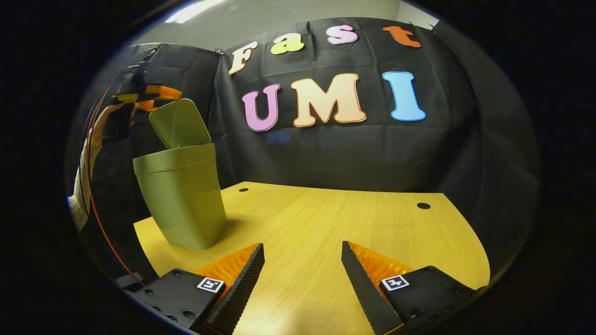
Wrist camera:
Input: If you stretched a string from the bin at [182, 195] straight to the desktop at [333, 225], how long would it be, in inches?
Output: About 15.6 inches.
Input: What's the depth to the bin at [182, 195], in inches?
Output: About 10.8 inches.
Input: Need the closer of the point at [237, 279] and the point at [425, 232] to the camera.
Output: The point at [237, 279].
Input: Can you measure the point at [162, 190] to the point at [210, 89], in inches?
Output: About 44.2 inches.
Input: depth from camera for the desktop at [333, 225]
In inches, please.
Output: About 16.6 inches.
